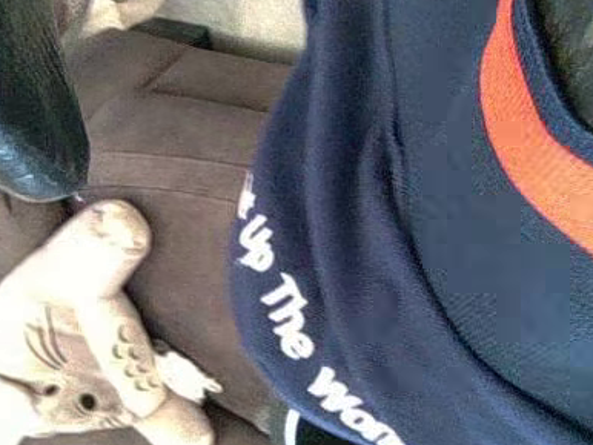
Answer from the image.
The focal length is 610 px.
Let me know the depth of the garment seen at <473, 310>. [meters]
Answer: That's 0.117 m.
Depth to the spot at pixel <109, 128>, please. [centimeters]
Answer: Close to 75.3 cm.
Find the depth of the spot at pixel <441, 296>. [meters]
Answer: 0.127 m from the camera.
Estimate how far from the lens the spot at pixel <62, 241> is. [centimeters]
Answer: About 69.5 cm.
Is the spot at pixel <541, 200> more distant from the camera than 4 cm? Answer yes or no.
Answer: Yes
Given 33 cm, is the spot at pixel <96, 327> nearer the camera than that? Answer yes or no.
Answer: No
